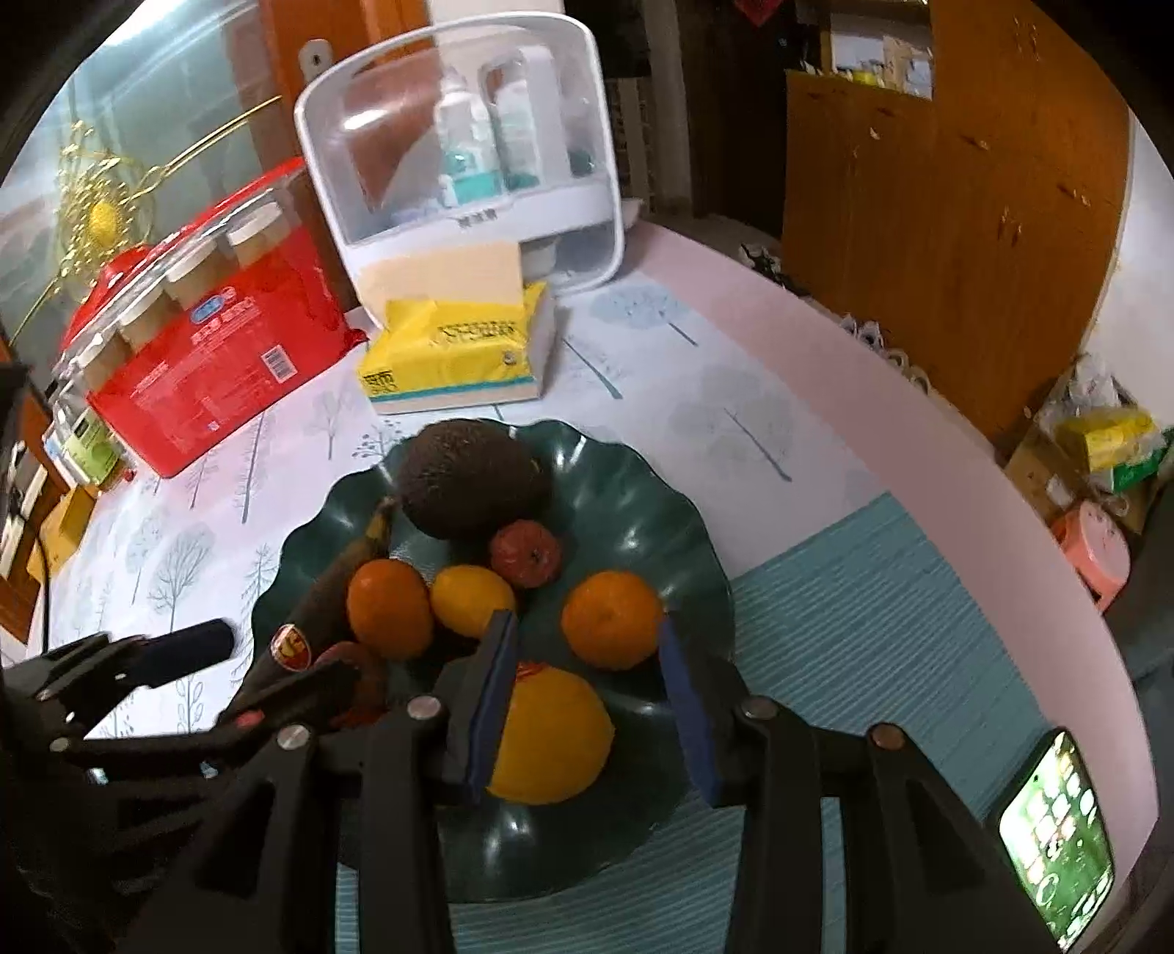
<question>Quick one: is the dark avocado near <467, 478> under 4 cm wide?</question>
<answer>no</answer>
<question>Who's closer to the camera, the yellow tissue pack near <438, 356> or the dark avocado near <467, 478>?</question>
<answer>the dark avocado</answer>
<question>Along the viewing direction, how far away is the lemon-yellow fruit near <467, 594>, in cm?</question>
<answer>17.3 cm</answer>
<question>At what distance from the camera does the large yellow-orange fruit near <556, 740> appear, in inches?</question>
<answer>4.9 in</answer>
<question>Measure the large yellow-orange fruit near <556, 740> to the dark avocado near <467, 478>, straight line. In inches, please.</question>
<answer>4.6 in</answer>
